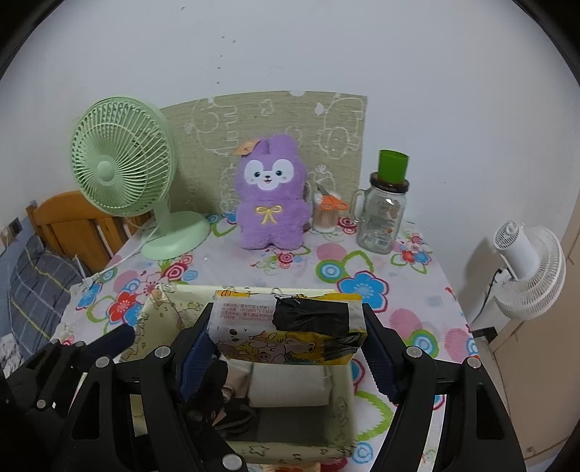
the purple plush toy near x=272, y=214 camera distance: 38.8 centimetres
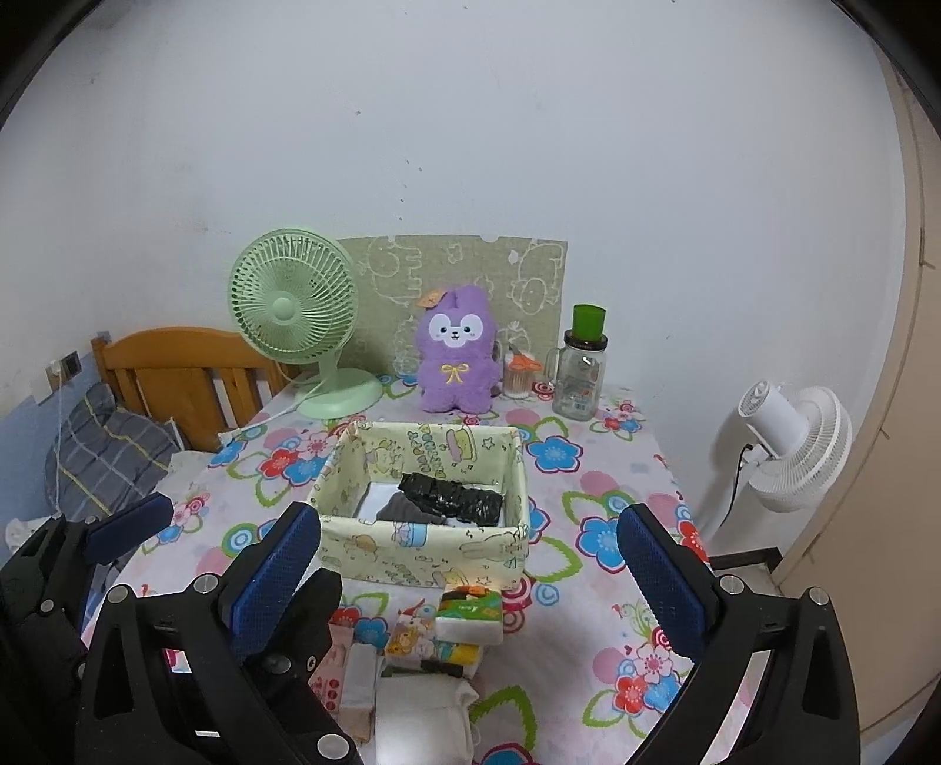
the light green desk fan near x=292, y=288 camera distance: 45.0 centimetres
